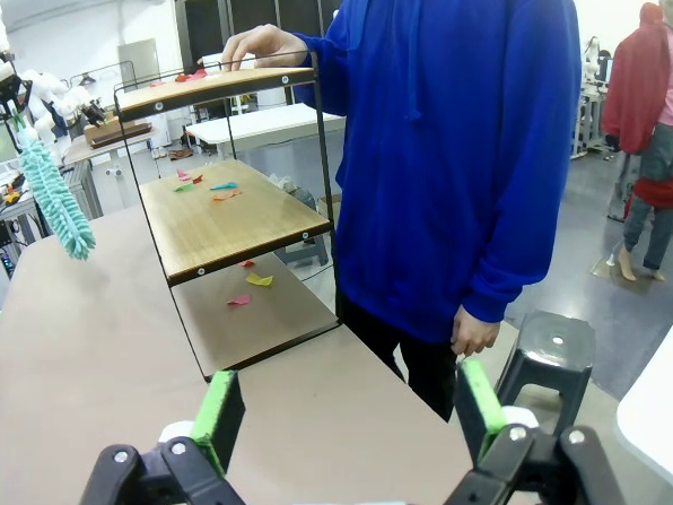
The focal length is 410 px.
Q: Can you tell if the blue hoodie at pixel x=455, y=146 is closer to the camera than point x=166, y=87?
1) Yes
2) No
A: 2
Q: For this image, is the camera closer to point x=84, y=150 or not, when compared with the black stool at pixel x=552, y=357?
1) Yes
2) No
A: 2
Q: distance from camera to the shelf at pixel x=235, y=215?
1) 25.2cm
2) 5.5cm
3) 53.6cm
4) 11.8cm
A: 3
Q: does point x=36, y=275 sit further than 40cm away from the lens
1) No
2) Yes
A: 2
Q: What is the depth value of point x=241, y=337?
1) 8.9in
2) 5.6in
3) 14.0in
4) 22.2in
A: 4
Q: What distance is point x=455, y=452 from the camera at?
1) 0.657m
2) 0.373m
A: 2
